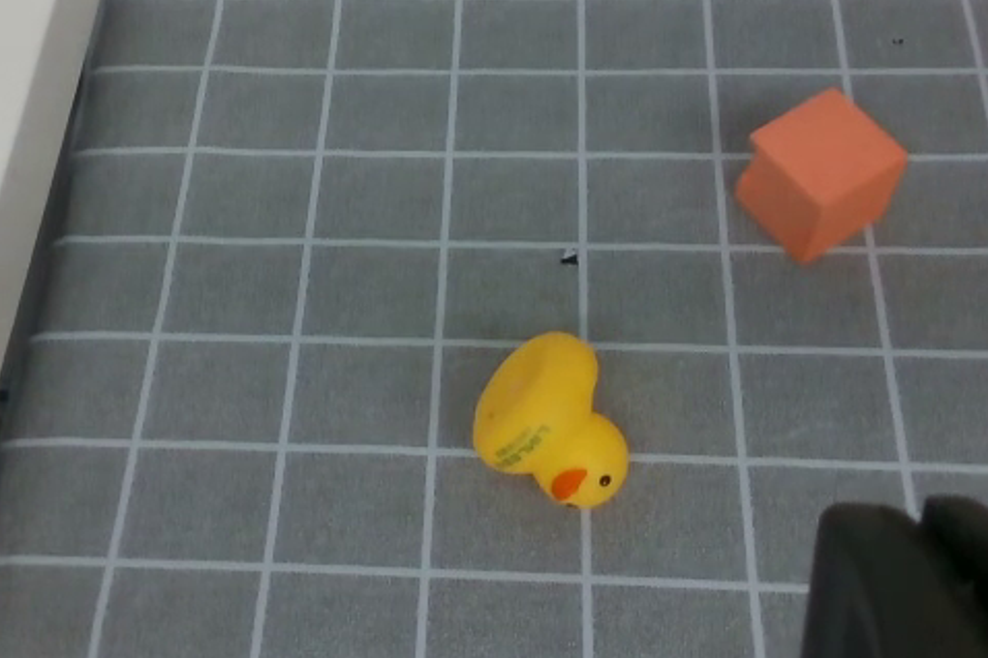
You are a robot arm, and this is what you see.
Query: The yellow duck is how far from the camera? A rough figure will do.
Result: 367 mm.
Query: How wide does the hand have to open to take the orange cube? A rough figure will do.
Result: 51 mm.
Query: How wide is the yellow duck, so I know how far to open the claw? A rough figure will do.
Result: 48 mm.
Query: So how far is the orange cube seen at (823, 170) from the yellow duck seen at (552, 423)? A rough figure will do.
Result: 129 mm.
